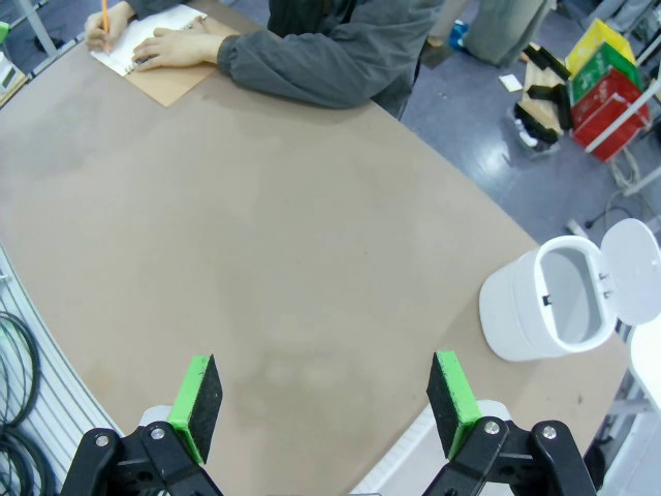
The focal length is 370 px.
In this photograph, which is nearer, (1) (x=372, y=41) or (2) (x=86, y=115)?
(1) (x=372, y=41)

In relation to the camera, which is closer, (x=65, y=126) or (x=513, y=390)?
(x=513, y=390)

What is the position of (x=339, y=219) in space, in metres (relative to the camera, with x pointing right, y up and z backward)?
(0.011, 0.050, -0.500)

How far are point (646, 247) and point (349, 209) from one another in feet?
1.226

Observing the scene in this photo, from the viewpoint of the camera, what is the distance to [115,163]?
0.491 meters

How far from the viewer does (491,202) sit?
535mm

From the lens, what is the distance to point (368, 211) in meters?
0.508

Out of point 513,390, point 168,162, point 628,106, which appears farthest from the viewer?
point 628,106

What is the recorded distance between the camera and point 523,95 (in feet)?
5.959

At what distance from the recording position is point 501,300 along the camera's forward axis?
16.49 inches

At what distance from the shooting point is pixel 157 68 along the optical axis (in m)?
0.552

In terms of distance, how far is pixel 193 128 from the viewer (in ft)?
1.708

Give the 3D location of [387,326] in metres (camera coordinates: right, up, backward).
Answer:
(0.071, -0.087, -0.463)

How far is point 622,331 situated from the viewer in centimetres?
144.9

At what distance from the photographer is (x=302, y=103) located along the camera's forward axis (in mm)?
552

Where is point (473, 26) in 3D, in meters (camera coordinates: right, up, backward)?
(0.796, 1.289, -1.714)

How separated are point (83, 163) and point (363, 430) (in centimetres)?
56.0

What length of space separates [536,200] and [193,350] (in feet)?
5.585

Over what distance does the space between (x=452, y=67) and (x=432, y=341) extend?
1860 millimetres

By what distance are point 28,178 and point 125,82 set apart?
238mm

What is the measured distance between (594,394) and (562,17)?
3.307 m

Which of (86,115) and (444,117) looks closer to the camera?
(86,115)

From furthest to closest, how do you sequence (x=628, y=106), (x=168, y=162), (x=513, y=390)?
1. (x=628, y=106)
2. (x=168, y=162)
3. (x=513, y=390)
